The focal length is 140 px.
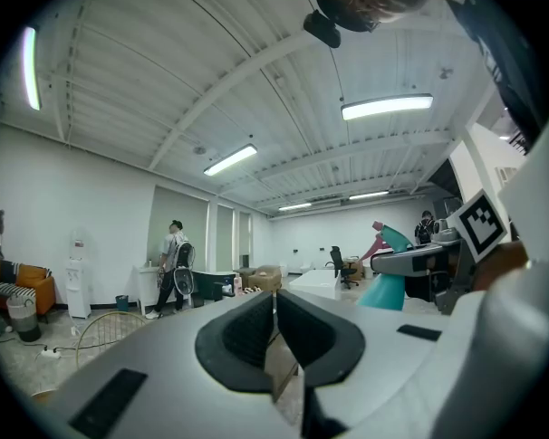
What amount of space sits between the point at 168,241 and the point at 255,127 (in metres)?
2.167

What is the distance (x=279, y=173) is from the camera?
269.3cm

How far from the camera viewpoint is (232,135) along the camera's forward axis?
184.1 cm

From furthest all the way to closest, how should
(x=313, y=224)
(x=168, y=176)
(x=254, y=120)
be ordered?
(x=313, y=224)
(x=168, y=176)
(x=254, y=120)

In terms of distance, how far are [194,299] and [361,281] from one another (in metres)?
4.203

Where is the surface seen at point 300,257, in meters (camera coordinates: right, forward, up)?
(0.948, 4.847, -1.394)

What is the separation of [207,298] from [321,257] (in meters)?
3.724

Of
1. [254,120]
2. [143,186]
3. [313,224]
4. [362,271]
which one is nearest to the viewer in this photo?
[254,120]

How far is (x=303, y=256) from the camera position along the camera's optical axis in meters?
4.811

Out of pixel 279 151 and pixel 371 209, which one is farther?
pixel 371 209

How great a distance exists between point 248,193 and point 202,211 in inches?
57.44

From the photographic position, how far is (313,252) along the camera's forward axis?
4679mm

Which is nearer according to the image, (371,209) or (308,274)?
(308,274)

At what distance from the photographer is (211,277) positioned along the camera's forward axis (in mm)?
2588

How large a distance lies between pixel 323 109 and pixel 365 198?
3714 mm

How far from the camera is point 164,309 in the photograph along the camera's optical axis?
5.551 ft

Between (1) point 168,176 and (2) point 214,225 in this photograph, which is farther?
(2) point 214,225

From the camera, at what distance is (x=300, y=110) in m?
1.483

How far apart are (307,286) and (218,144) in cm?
267.2

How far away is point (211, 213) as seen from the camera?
3.519 meters

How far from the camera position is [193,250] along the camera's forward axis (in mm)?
1983

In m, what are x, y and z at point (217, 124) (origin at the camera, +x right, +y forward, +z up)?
(-0.789, 1.600, 1.349)

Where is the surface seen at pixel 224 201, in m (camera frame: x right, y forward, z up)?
(-1.542, 3.999, 0.559)
